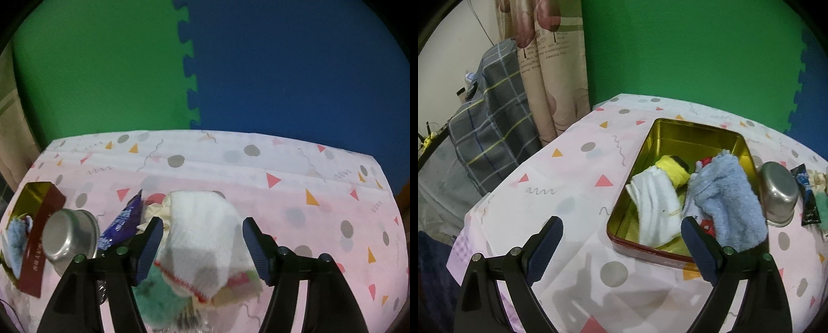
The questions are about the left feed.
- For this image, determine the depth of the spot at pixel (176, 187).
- 238 mm
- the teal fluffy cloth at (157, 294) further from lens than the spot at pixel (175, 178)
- no
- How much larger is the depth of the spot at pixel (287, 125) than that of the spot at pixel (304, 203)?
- 83 mm
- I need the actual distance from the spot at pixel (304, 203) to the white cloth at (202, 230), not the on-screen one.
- 175 mm
